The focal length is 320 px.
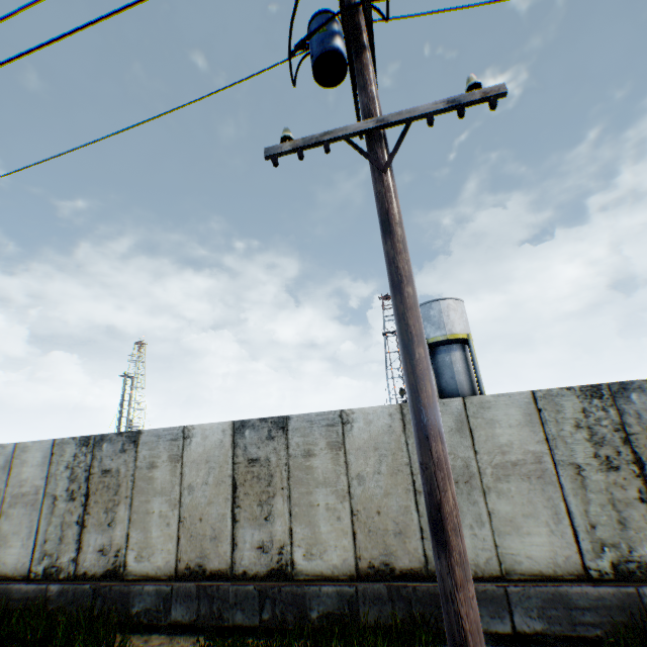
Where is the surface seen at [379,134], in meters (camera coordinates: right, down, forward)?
(0.55, -1.85, 3.17)

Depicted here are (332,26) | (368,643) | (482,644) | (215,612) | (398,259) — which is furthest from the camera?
(215,612)

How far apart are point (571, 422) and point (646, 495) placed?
140cm

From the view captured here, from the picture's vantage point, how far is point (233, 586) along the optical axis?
6160 millimetres

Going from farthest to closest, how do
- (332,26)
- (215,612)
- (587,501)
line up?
(215,612)
(587,501)
(332,26)

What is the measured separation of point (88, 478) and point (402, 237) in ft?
29.6

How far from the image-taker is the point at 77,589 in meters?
6.82

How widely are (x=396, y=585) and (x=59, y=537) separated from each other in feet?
24.5

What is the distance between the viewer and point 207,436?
7.26 m

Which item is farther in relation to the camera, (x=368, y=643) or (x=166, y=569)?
(x=166, y=569)

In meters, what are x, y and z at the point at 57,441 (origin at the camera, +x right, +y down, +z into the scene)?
(-6.70, 2.96, 8.13)

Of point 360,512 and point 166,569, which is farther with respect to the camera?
point 166,569

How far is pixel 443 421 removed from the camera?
6250 mm

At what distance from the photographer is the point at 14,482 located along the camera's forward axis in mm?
8047

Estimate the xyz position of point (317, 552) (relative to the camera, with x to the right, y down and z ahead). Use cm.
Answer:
(-10, 428, 604)

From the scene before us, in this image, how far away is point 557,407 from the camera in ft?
19.3

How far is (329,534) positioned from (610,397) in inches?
223

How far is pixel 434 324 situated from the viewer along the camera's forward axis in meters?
24.3

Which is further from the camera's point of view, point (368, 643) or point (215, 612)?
point (215, 612)

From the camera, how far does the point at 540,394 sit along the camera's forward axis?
6.01 m

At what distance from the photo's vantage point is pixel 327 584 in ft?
19.1

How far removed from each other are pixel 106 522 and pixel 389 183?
29.2ft

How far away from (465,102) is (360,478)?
19.9 feet
